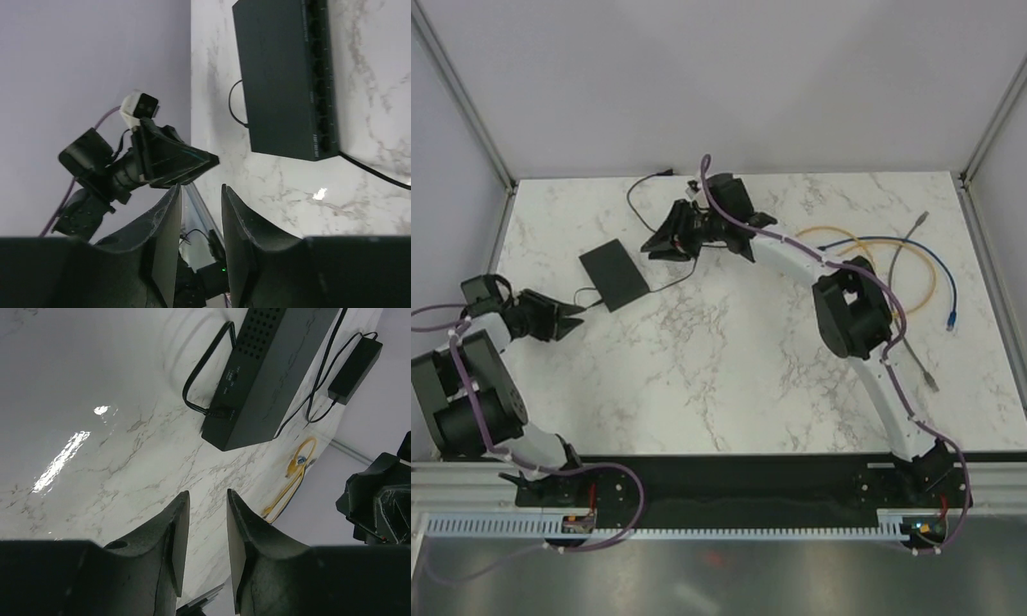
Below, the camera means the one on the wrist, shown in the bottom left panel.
Prompt: How far does the adapter at (356,368) sit to either side of the jaws in centimeters?
Response: Right 26.2 cm.

Prompt: How far forward must the end effector still travel before its fingertips come level with the adapter at (356,368) in centimeters?
Response: 32.8 cm.

